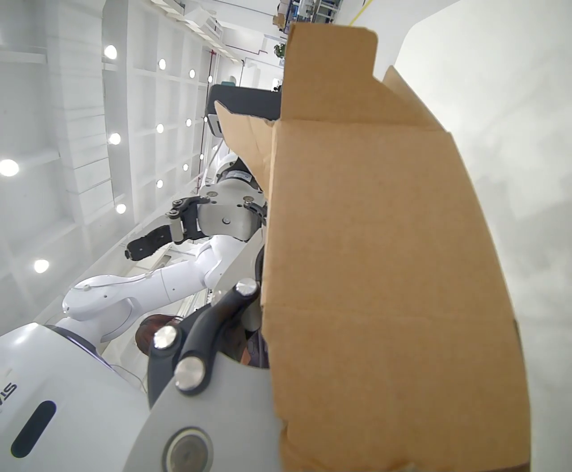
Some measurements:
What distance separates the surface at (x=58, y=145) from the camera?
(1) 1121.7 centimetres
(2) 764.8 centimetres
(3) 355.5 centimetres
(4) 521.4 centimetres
(3) 355.5 centimetres
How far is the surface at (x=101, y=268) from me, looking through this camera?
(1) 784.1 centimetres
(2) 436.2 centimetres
(2) 436.2 centimetres
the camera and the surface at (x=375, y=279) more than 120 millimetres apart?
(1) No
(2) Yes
(1) No
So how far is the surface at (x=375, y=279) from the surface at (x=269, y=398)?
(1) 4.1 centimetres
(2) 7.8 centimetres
(1) 4.1 centimetres
